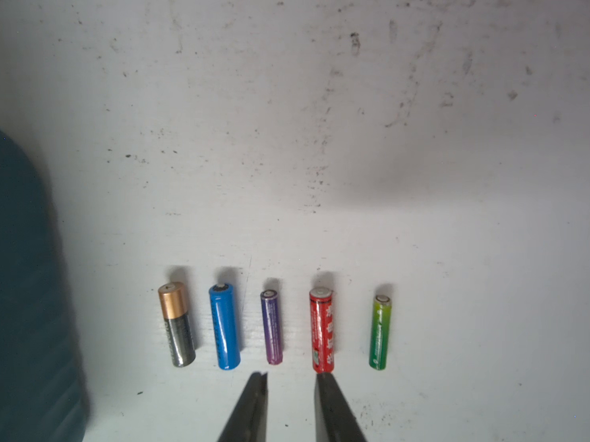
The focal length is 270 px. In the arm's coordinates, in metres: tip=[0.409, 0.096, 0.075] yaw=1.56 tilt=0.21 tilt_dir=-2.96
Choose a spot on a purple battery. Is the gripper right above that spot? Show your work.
Purple battery: at (269, 297)
Where the gripper would land: (290, 295)
Gap right in the picture ≈ -0.012 m
Gap up in the picture ≈ 0.002 m
Picture right, in the arm's axes = (cos(yaw), sin(yaw)) = (cos(1.56), sin(1.56)) = (0.011, 1.000)
Picture up, in the arm's axes = (-sin(yaw), cos(yaw)) = (-1.000, 0.011)
Move = gap right · picture right + gap up · picture up = -0.012 · (0.011, 1.000) + 0.002 · (-1.000, 0.011) = (-0.002, -0.012) m
Target = tip + move = (0.409, 0.096) + (-0.002, -0.012) = (0.407, 0.084) m
Distance to move = √((-0.002)² + (-0.012)²) = 0.012 m
Lined up (within 0.02 m)? 0.012 < 0.02, so yes
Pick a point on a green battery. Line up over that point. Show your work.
Green battery: at (383, 305)
Where the gripper would land: (290, 295)
Gap right in the picture ≈ 0.053 m
Gap up in the picture ≈ 0.000 m
Picture right, in the arm's axes = (cos(yaw), sin(yaw)) = (cos(1.56), sin(1.56)) = (0.011, 1.000)
Picture up, in the arm's axes = (-sin(yaw), cos(yaw)) = (-1.000, 0.011)
Move = gap right · picture right + gap up · picture up = 0.053 · (0.011, 1.000) + 0.000 · (-1.000, 0.011) = (0.001, 0.053) m
Target = tip + move = (0.409, 0.096) + (0.001, 0.053) = (0.410, 0.149) m
Distance to move = √(0.001² + 0.053²) = 0.053 m
Already lined up (within 0.02 m)? 0.053 ≥ 0.02, so no
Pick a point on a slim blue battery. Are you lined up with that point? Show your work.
Slim blue battery: at (221, 292)
Where the gripper would land: (290, 295)
Gap right in the picture ≈ -0.039 m
Gap up in the picture ≈ 0.006 m
Picture right, in the arm's axes = (cos(yaw), sin(yaw)) = (cos(1.56), sin(1.56)) = (0.011, 1.000)
Picture up, in the arm's axes = (-sin(yaw), cos(yaw)) = (-1.000, 0.011)
Move = gap right · picture right + gap up · picture up = -0.039 · (0.011, 1.000) + 0.006 · (-1.000, 0.011) = (-0.006, -0.039) m
Target = tip + move = (0.409, 0.096) + (-0.006, -0.039) = (0.403, 0.057) m
Distance to move = √((-0.006)² + (-0.039)²) = 0.039 m
Lined up (within 0.02 m)? 0.039 ≥ 0.02, so no
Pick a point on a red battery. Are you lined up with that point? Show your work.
Red battery: at (322, 333)
Where the gripper would land: (290, 295)
Gap right in the picture ≈ 0.019 m
Gap up in the picture ≈ -0.016 m
Picture right, in the arm's axes = (cos(yaw), sin(yaw)) = (cos(1.56), sin(1.56)) = (0.011, 1.000)
Picture up, in the arm's axes = (-sin(yaw), cos(yaw)) = (-1.000, 0.011)
Move = gap right · picture right + gap up · picture up = 0.019 · (0.011, 1.000) + (-0.016) · (-1.000, 0.011) = (0.016, 0.019) m
Target = tip + move = (0.409, 0.096) + (0.016, 0.019) = (0.425, 0.115) m
Distance to move = √(0.016² + 0.019²) = 0.025 m
Lined up (within 0.02 m)? 0.025 ≥ 0.02, so no
